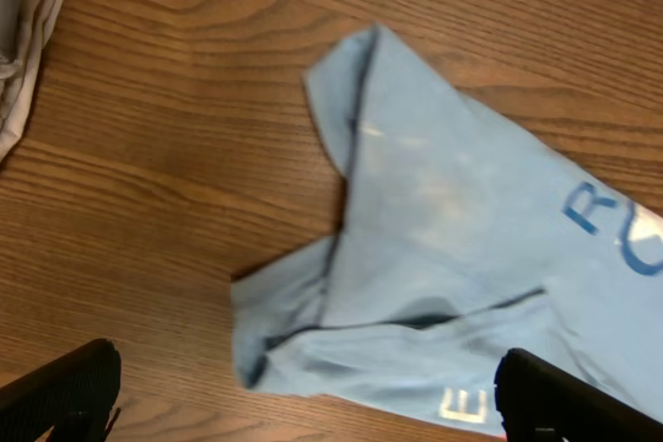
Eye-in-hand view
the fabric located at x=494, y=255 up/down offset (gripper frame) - down 63mm
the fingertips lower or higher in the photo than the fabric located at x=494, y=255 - lower
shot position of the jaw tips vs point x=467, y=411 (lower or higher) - higher
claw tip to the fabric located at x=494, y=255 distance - 206mm
